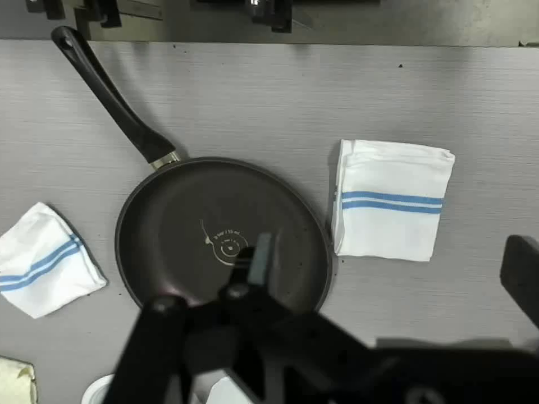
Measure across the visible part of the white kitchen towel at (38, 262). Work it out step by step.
True size: about 14.8 cm
Endpoints: (14, 224), (64, 304)
Size in the image = sqrt((64 - 14)^2 + (304 - 224)^2) = 94 px
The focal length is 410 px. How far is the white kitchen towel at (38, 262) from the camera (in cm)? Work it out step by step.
Depth = focal length * true size / size in the image = 410 * 14.8 / 94 = 64.6 cm
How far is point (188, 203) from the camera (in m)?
0.62
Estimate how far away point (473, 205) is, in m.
0.58
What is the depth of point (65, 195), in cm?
62.7
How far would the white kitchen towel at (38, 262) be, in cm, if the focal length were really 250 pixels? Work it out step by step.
Depth = focal length * true size / size in the image = 250 * 14.8 / 94 = 39.4 cm
